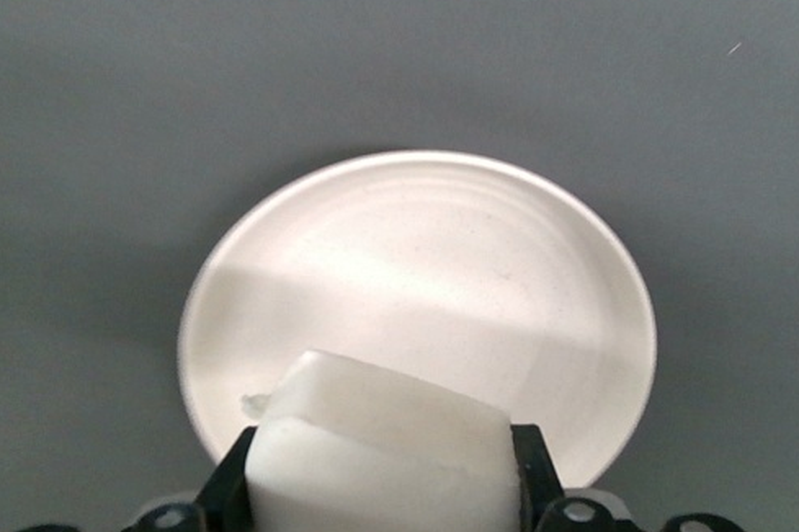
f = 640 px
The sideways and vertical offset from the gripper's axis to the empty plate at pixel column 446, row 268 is 1.6 cm right and 4.2 cm up.
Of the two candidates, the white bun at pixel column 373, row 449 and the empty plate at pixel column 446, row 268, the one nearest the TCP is the white bun.
